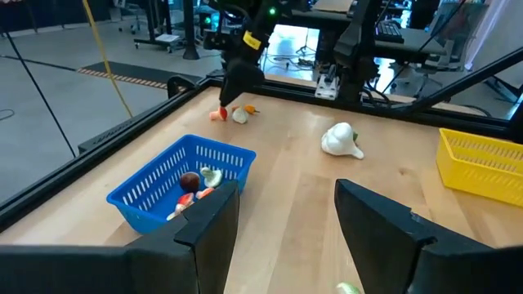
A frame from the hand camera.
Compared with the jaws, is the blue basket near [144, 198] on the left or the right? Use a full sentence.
The blue basket lies to the gripper's left.
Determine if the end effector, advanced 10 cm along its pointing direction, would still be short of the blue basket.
Yes
